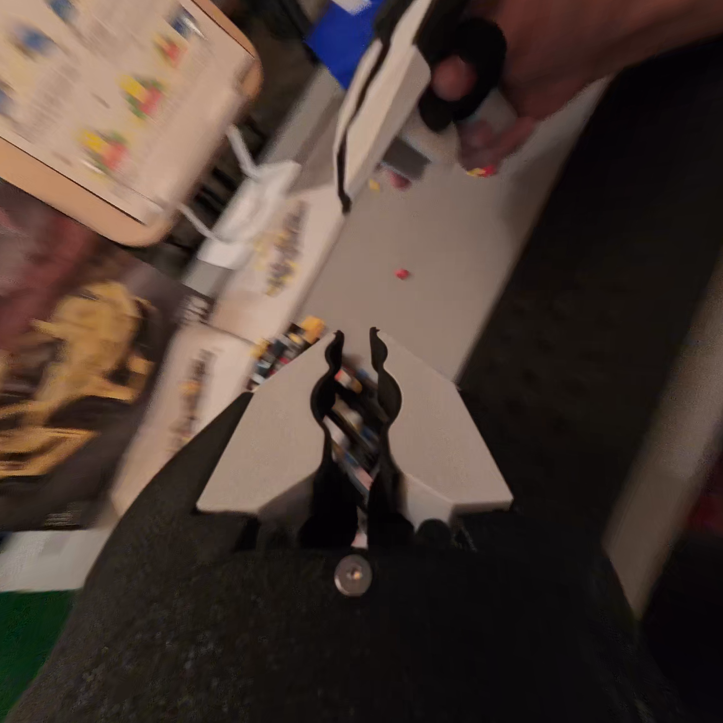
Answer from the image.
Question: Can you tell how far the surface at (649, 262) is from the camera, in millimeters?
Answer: Roughly 169 millimetres.

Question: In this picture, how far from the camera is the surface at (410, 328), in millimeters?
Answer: 273 millimetres from the camera.

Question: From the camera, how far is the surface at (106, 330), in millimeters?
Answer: That's 410 millimetres.

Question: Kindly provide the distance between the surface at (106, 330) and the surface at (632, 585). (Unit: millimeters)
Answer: 556 millimetres or so.

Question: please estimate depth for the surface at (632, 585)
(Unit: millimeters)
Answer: About 145 millimetres.

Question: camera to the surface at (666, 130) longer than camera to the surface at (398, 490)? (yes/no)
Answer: yes

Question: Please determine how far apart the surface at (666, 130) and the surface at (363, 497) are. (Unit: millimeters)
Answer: My estimate is 300 millimetres.

